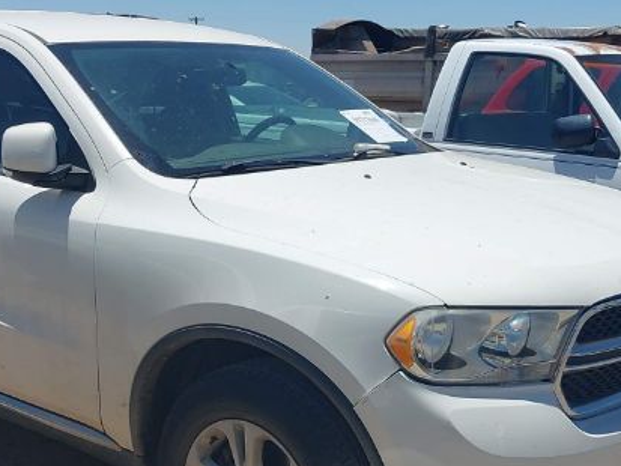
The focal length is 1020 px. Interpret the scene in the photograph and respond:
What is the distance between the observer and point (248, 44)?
4.59 m

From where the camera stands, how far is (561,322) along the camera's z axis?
2774 millimetres

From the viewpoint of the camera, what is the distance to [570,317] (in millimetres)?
2785

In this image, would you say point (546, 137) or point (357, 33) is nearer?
point (546, 137)

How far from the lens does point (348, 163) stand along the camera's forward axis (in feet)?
12.8

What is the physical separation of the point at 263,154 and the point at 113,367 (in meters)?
0.99

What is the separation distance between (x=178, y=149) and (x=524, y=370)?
150 centimetres

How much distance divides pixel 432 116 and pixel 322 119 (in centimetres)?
275

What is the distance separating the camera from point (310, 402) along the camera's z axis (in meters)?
2.82

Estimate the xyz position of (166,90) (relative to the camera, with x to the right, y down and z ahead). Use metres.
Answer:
(-0.54, -0.53, 3.86)

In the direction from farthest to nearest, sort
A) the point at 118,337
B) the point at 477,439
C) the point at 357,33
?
the point at 357,33
the point at 118,337
the point at 477,439

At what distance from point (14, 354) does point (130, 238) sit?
0.77 metres

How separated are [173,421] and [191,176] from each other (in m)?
0.83

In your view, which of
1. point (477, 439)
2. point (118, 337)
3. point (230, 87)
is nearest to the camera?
point (477, 439)

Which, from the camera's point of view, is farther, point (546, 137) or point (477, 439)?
point (546, 137)

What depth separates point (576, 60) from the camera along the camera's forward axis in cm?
648

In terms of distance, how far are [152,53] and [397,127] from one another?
1.18 m

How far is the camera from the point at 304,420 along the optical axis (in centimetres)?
280

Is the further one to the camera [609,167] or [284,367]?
[609,167]

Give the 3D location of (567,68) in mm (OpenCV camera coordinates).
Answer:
(1579, -1007, 6468)

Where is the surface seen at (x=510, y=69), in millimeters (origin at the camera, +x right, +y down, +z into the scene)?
(1279, -1041, 6722)

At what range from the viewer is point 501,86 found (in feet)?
22.2

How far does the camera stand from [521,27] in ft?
40.5
